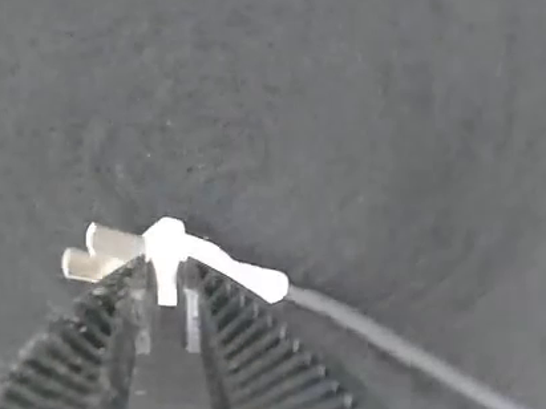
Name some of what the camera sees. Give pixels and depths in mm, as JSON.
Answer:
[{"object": "white plug", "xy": [169, 254], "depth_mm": 128}]

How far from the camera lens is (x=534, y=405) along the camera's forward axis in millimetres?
199

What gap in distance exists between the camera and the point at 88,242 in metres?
0.133

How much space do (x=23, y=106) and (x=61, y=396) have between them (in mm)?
62

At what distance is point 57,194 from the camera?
0.129 m

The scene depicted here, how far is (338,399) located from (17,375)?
0.048m

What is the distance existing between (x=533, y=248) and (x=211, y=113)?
3.92 inches

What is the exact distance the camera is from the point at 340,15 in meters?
0.134

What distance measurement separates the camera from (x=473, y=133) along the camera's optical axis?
155 mm

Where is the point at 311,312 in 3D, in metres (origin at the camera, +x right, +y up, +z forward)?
(0.010, -0.028, 0.161)

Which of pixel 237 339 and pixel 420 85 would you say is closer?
pixel 237 339

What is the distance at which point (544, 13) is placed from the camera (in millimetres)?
149

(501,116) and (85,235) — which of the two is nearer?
(85,235)

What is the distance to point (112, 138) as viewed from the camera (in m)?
0.128

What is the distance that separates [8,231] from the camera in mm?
128

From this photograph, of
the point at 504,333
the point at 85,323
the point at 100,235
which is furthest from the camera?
the point at 504,333

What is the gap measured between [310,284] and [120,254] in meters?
0.050

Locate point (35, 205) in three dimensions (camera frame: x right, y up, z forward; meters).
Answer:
(-0.052, 0.000, 0.128)
